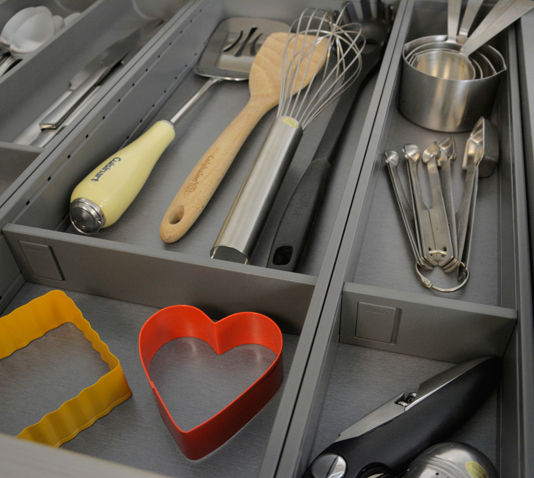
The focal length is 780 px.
What's the grasp width for the red heart cookie cutter at pixel (221,344) in millimeters? Approx. 88 millimeters
Judging by the image, how wide do you think the metal utensil shaft at pixel (258,193) is in millimeters? Approx. 26 millimeters
Estimate, in the real 3D scene, the distance from the wooden spoon at pixel (238,130) to the red heart cookie cutter at pixel (221,344). In millimeters, please. Approx. 202 millimeters
How far away from the viewer does the wooden spoon at pixel (238,130) sit in millimeters? Approx. 647 millimeters
Can you measure the metal utensil shaft at pixel (258,193) to the metal whisk at pixel (294,115) in millimeters? Approx. 145 millimeters
